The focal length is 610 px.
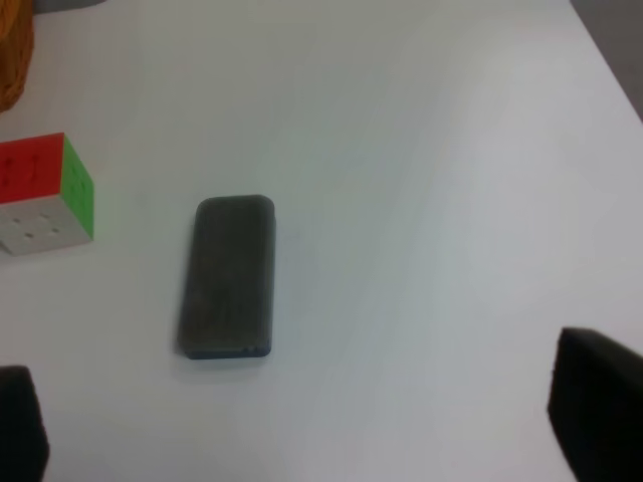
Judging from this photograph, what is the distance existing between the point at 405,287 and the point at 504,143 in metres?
0.131

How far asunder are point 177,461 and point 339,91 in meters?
0.265

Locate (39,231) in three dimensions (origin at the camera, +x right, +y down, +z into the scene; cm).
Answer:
(-15.8, -0.3, 34.8)

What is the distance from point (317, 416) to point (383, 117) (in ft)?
0.686

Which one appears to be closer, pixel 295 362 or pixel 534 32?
pixel 295 362

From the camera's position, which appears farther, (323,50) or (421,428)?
(323,50)

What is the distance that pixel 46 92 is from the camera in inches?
17.39

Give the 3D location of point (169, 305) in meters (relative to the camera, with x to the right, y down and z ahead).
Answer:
(-0.085, 0.038, 0.343)

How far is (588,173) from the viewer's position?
1.245 ft

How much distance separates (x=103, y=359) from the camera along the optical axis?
0.330 m

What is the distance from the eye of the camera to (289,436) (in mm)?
303

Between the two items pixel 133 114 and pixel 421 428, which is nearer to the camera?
pixel 421 428

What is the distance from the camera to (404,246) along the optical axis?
0.356 metres

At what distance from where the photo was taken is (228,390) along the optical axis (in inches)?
12.46

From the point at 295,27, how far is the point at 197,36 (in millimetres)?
76

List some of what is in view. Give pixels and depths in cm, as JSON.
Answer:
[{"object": "eraser", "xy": [228, 277], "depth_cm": 33.5}, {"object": "cube", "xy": [45, 192], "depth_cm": 32.8}]

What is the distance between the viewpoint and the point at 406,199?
1.228 ft

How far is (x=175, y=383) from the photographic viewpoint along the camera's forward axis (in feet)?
1.051
